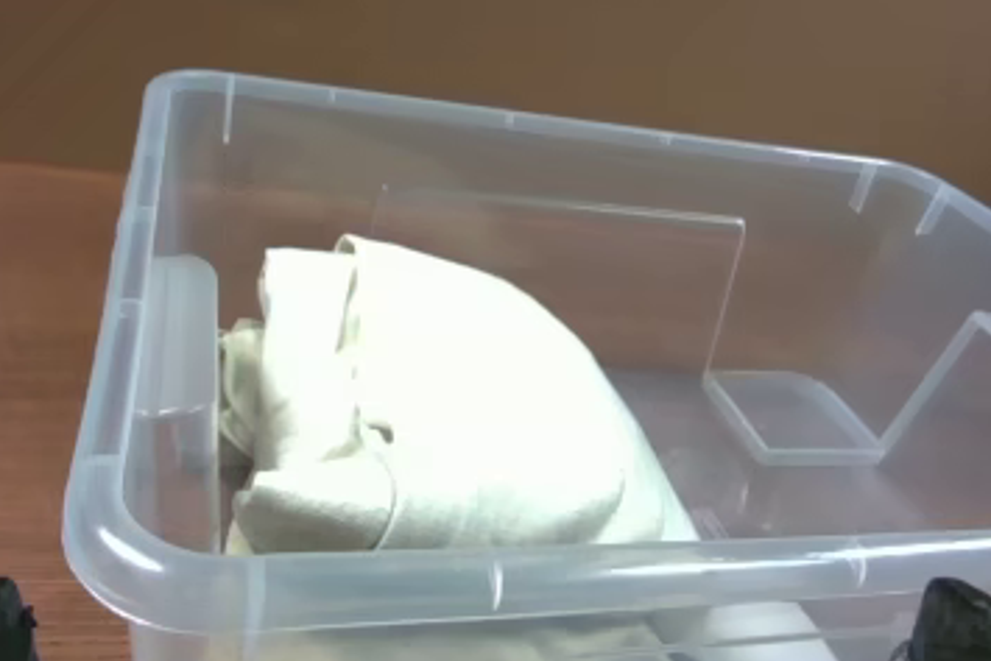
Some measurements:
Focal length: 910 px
Relative to the gripper, the cream cloth located at (436, 430) is on the left.
The distance from the camera to the cream cloth located at (436, 430) is 0.28 meters.
